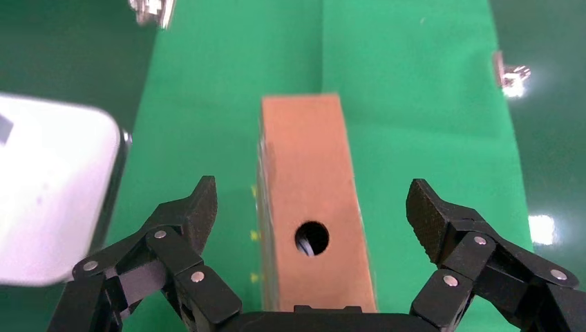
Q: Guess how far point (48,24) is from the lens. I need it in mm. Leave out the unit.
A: 470
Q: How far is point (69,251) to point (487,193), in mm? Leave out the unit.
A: 570
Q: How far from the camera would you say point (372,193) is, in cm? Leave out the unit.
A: 41.8
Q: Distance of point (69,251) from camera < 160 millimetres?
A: No
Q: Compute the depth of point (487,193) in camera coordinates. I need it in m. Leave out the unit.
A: 0.430
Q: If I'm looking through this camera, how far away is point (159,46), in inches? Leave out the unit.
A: 18.4
